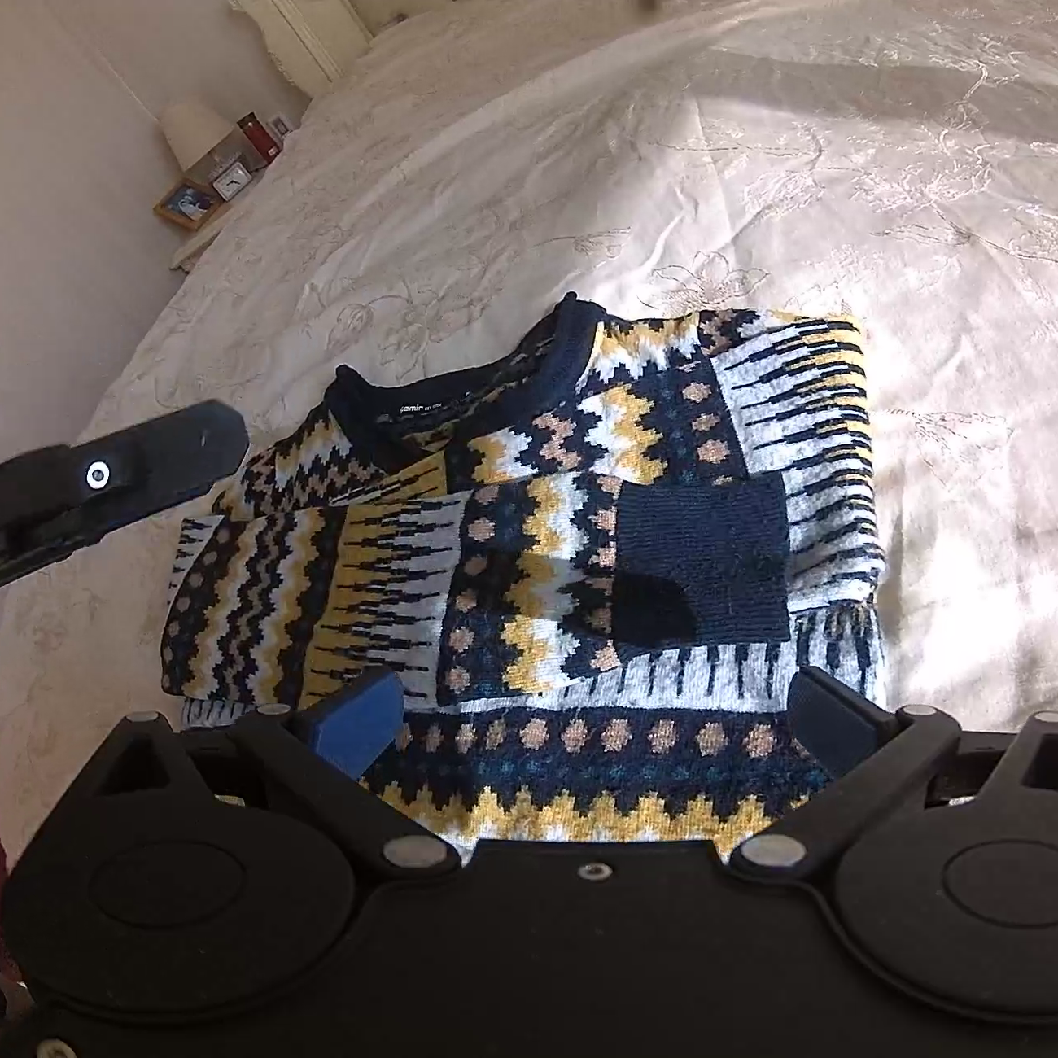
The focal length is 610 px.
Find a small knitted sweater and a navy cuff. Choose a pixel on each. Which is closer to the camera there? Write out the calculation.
Small knitted sweater: pixel (575, 519), depth ≈ 25.7 cm
Navy cuff: pixel (702, 563), depth ≈ 23.1 cm
Compare the depths: 23.1 < 25.7
Closer to the camera: navy cuff
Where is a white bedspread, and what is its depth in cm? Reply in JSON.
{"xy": [958, 246], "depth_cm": 24.8}
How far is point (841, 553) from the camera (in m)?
0.206
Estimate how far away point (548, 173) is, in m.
0.453
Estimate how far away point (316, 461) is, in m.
0.372
